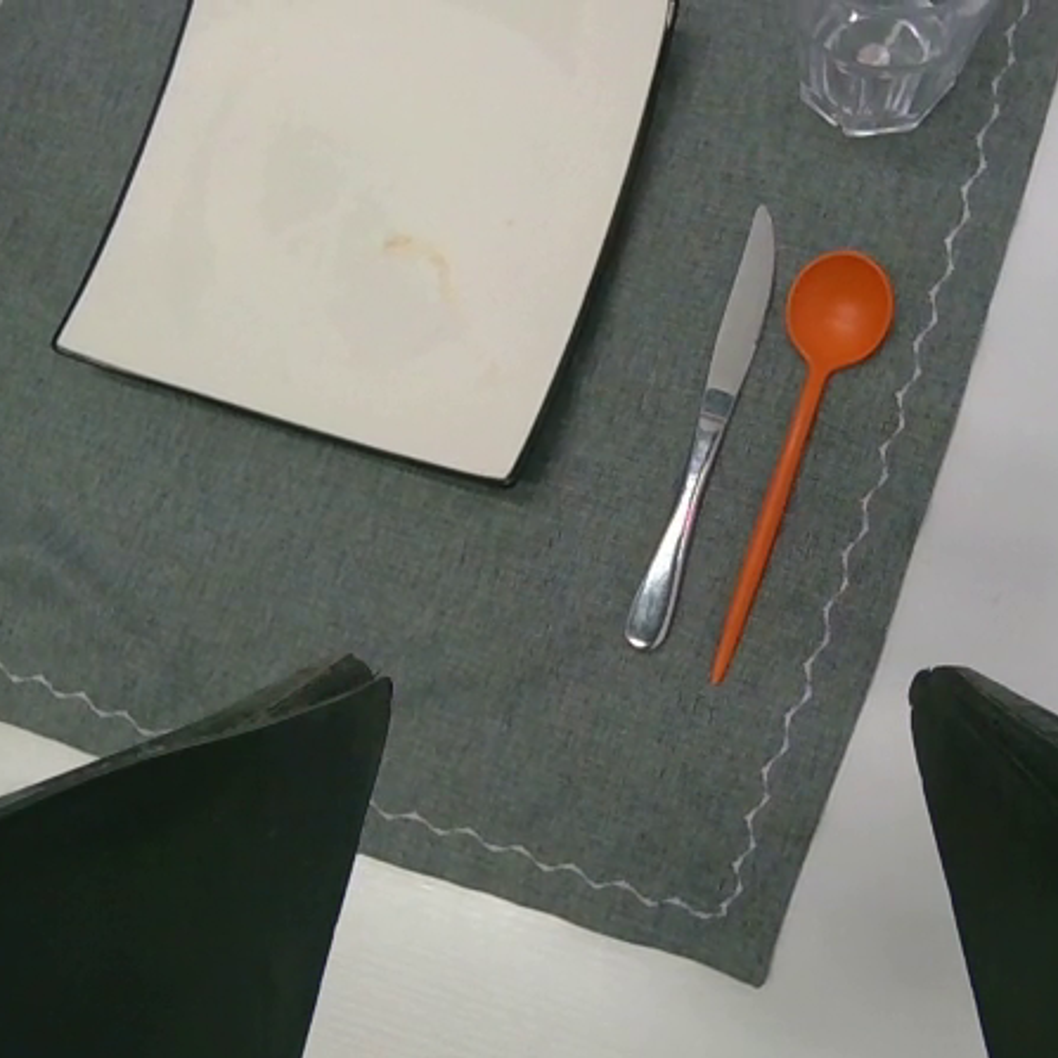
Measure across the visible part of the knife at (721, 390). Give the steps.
Actual size ≈ 18.2 cm
Endpoints: (640, 649), (773, 225)
Size in the image = √((773 − 640)² + (649 − 225)²) = 444 px
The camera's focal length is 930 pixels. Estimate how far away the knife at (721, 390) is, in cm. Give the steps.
Distance from the camera = focal length × actual size / size in the image = 930 × 18.2 / 444 = 38.1 cm
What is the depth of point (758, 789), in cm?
36.3
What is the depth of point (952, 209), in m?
0.376
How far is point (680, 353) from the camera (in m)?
0.381
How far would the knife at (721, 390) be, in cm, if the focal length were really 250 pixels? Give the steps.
Distance from the camera = focal length × actual size / size in the image = 250 × 18.2 / 444 = 10.2 cm
